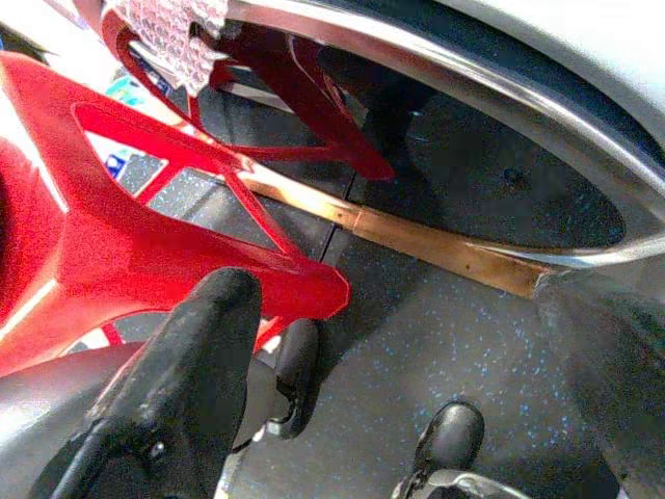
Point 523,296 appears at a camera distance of 22.9 inches.
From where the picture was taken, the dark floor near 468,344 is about 23.2 inches away.
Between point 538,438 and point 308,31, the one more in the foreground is point 308,31.
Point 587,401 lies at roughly 3.2 inches from the camera.
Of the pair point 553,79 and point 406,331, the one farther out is point 406,331.
